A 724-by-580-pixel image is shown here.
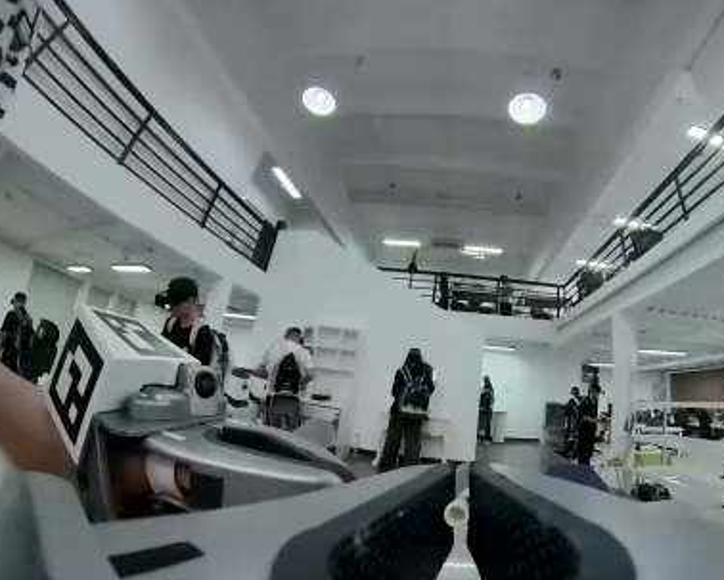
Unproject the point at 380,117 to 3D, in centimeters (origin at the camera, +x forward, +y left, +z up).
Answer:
(517.9, -17.8, 321.5)

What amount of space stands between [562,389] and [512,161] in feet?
16.751

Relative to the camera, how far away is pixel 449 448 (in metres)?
3.686

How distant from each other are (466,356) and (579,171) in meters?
4.153

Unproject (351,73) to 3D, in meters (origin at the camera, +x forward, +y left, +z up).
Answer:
(4.429, 0.386, 3.549)

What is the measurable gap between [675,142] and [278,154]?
6937mm

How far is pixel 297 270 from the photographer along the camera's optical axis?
530.8cm

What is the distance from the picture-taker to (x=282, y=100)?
511.4cm

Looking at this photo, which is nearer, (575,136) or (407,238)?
(575,136)

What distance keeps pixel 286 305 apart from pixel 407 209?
411.9 centimetres

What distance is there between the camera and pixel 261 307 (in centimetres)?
528.9

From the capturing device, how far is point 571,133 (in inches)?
152.89

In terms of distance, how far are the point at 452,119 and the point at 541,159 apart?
1.889 meters

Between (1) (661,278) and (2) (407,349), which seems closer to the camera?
(1) (661,278)

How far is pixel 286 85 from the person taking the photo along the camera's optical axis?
479.2 centimetres

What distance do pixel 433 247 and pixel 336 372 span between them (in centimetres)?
567.3

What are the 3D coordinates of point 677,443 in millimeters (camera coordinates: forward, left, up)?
(1478, -2997, -1523)

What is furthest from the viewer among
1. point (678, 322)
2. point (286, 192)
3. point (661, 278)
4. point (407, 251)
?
point (407, 251)

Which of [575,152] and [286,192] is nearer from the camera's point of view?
[575,152]

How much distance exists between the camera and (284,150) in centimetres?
562.1

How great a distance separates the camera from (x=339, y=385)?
4.336 m

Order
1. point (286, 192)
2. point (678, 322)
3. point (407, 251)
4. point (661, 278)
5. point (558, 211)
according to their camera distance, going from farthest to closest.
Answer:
point (407, 251) > point (286, 192) > point (558, 211) > point (678, 322) > point (661, 278)

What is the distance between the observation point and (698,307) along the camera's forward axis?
216.8 centimetres
